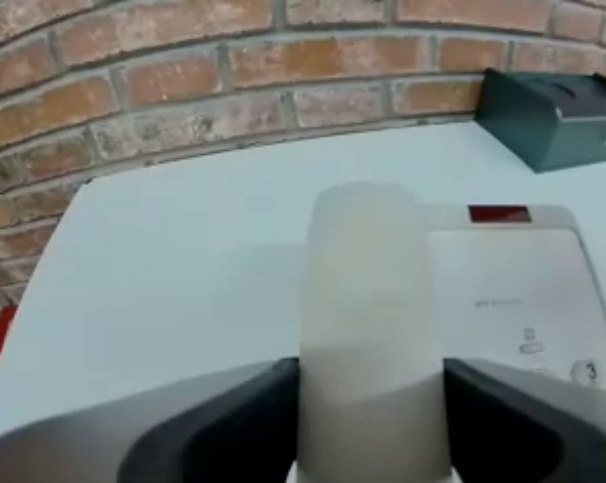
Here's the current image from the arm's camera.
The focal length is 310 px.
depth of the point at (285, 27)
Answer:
around 28.6 centimeters
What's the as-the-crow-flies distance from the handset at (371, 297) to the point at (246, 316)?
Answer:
around 14.0 centimeters
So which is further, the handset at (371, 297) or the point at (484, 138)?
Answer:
the point at (484, 138)
